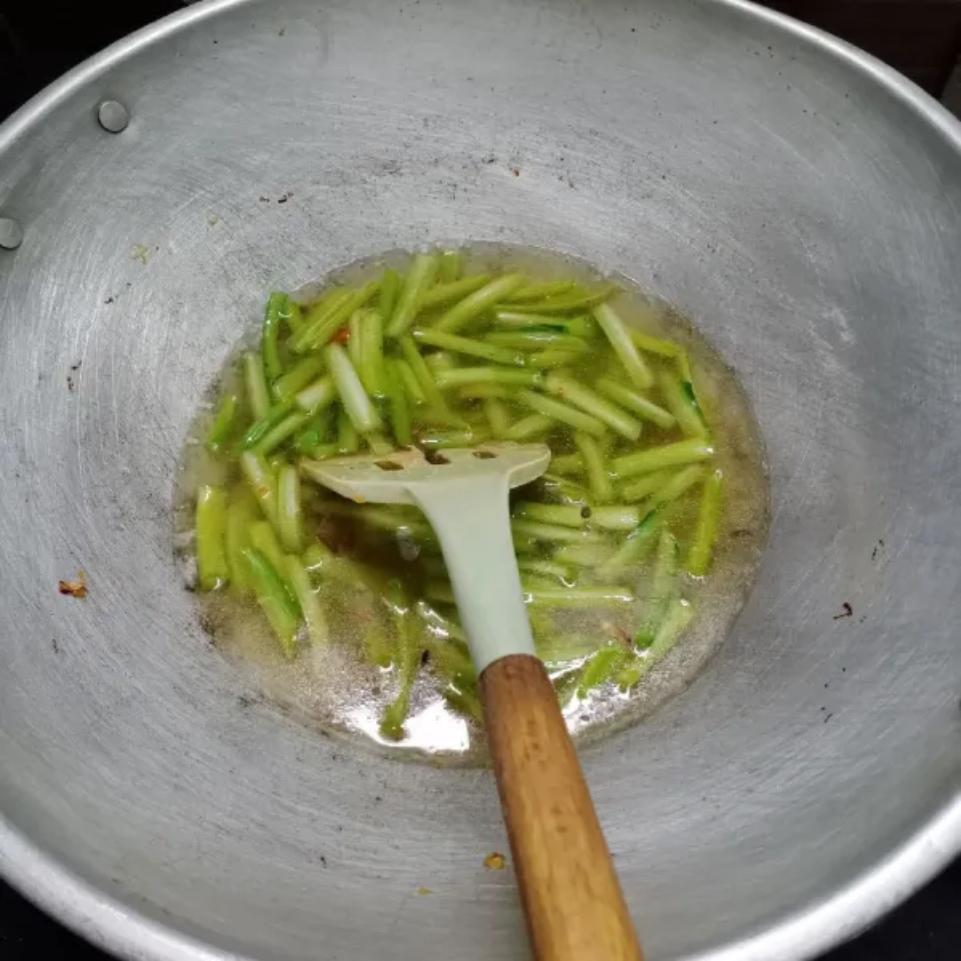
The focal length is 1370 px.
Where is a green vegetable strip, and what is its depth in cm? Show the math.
Location: (659, 590)
Edges: (644, 649), (671, 534)
Apparent size = sqrt((671 - 644)^2 + (649 - 534)^2) = 118 px
Actual size ≈ 4.2 cm
Depth = focal length * actual size / apparent size = 1370 * 4.2 / 118 = 48.8 cm
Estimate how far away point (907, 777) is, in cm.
38.6
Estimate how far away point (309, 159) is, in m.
0.51
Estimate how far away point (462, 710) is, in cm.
46.4
